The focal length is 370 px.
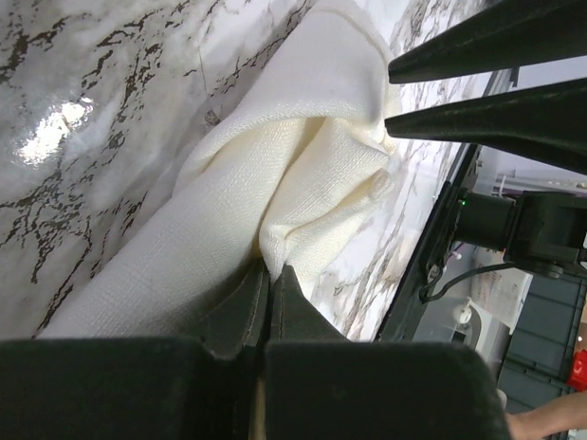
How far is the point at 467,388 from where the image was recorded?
31 mm

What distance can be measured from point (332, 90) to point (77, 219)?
79 millimetres

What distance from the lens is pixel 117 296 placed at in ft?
0.289

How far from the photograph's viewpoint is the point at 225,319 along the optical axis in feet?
0.289

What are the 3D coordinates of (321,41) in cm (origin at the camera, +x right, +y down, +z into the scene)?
(0.9, -5.8, 12.0)

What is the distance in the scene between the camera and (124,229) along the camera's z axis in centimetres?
10.2

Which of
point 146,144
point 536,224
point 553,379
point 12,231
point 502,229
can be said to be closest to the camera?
point 12,231

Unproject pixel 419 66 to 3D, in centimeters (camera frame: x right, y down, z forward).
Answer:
(3.8, -4.6, 11.1)

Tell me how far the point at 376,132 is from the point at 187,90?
0.216 feet

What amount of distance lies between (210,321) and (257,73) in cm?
8.7

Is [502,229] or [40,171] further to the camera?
[502,229]

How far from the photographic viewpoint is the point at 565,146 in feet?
0.248

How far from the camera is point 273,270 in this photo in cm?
12.8

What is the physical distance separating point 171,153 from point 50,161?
1.29 inches

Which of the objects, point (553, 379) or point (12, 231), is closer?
point (12, 231)

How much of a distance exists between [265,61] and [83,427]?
4.95 inches

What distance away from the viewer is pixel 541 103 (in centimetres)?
7.8

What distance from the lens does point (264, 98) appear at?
0.107 meters

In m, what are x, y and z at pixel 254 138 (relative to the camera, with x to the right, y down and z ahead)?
(-0.011, -0.024, 0.108)

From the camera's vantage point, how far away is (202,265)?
103mm

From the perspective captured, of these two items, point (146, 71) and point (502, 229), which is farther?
point (502, 229)

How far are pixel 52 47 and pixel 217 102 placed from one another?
0.159 feet

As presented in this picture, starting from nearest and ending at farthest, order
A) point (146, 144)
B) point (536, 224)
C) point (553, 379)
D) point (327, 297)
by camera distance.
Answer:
point (146, 144) < point (327, 297) < point (536, 224) < point (553, 379)
